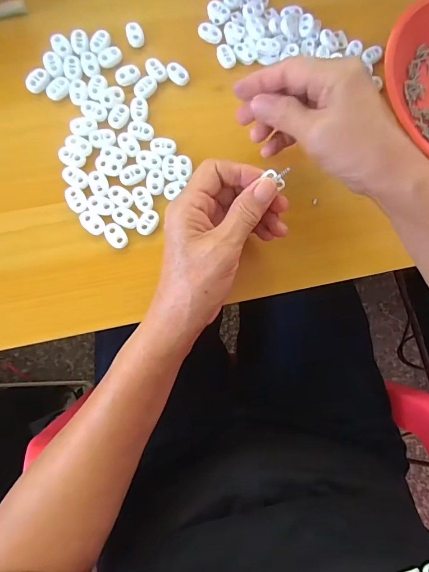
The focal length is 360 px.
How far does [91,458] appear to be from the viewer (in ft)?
0.831

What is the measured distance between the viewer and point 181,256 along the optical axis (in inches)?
9.89

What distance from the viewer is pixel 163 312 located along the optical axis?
258mm

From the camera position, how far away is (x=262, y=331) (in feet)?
1.372

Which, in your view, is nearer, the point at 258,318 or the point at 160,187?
the point at 160,187

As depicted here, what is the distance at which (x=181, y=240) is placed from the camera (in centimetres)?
25.1

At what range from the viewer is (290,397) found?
1.313 ft

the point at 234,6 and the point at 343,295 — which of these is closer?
the point at 234,6

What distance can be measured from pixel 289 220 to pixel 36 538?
0.315m

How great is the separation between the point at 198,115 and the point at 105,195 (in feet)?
0.374

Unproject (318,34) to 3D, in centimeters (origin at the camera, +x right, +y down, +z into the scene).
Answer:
(10.0, -24.2, 35.2)

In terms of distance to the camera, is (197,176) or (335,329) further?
(335,329)

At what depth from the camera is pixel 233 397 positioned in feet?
1.335

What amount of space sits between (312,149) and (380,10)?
237 millimetres

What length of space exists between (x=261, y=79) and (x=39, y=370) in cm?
74.8

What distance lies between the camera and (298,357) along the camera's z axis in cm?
40.9

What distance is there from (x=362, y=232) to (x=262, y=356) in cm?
17.7

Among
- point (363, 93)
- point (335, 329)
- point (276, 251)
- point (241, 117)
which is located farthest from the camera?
point (335, 329)

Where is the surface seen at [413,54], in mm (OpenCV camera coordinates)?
(197, -227, 359)

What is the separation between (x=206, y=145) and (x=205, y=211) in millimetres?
100

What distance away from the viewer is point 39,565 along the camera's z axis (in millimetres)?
240

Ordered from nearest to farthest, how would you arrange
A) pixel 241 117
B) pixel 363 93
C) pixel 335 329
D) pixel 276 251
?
pixel 363 93, pixel 241 117, pixel 276 251, pixel 335 329

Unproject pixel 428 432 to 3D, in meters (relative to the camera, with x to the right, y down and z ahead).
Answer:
(0.232, 0.159, 0.382)
